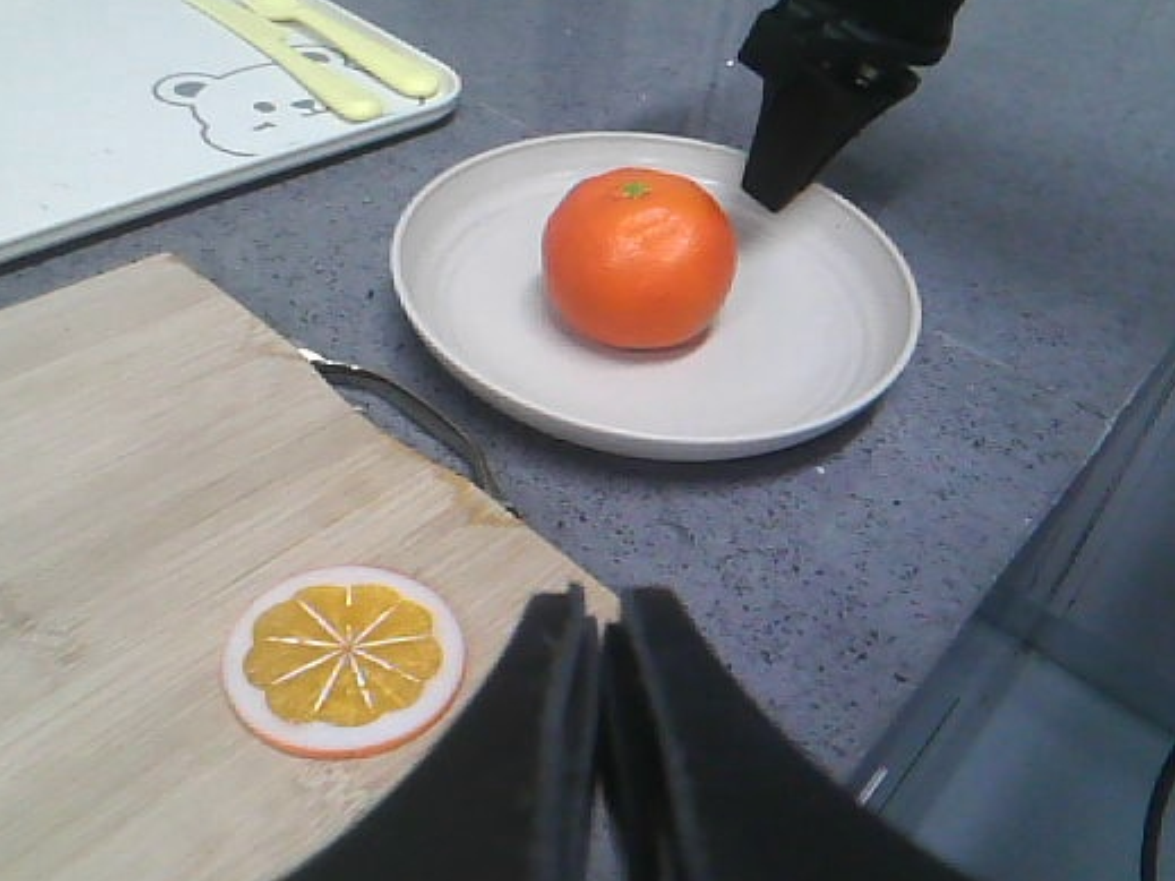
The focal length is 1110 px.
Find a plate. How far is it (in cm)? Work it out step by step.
Pixel: (811, 336)
Endpoints: (392, 244), (912, 348)
Size in pixels = sqrt((912 - 392)**2 + (348 - 244)**2) = 530 px
Actual size ~ 19.3 cm
Depth = focal length * actual size / size in pixels = 1110 * 19.3 / 530 = 40.4 cm
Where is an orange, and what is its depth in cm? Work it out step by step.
Pixel: (639, 245)
Endpoints: (544, 258), (736, 258)
Size in pixels = 736 - 544 = 192 px
Actual size ~ 7.0 cm
Depth = focal length * actual size / size in pixels = 1110 * 7.0 / 192 = 40.5 cm
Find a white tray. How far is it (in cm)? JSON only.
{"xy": [41, 121], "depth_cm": 49.4}
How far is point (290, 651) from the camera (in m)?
0.273
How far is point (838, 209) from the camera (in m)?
0.465
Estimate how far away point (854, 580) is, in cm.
34.1
